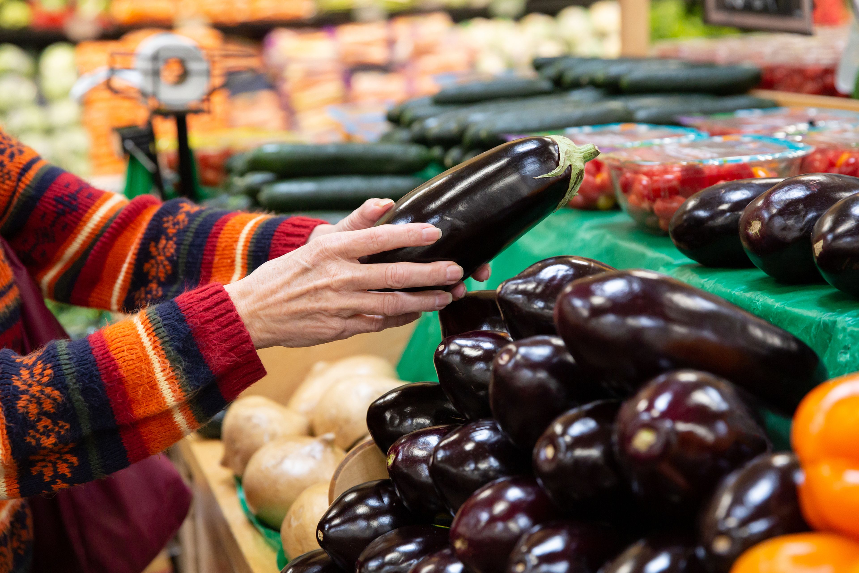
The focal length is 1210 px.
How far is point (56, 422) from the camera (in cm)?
89.9
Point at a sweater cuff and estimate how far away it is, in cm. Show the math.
Pixel: (222, 338)
Edge pixels: (197, 289), (246, 387)
Size in the image = sqrt((246 - 197)^2 + (387 - 289)^2) = 110 px
Actual size: about 8.4 cm
Distance = focal length * actual size / size in the image = 1210 * 8.4 / 110 = 92.4 cm
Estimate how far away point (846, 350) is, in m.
0.809
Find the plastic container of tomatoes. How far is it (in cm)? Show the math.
Pixel: (693, 171)
Edge pixels: (614, 190), (808, 145)
Size in the image = sqrt((808 - 614)^2 + (190 - 145)^2) = 199 px
Actual size: about 18.4 cm
Distance = focal length * actual size / size in the image = 1210 * 18.4 / 199 = 111.9 cm
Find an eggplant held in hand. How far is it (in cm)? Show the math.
Pixel: (490, 201)
Edge pixels: (361, 261), (594, 146)
Size in the image = sqrt((594 - 361)^2 + (261 - 146)^2) = 260 px
Actual size: about 20.4 cm
Distance = focal length * actual size / size in the image = 1210 * 20.4 / 260 = 94.9 cm
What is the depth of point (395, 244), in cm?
91.1
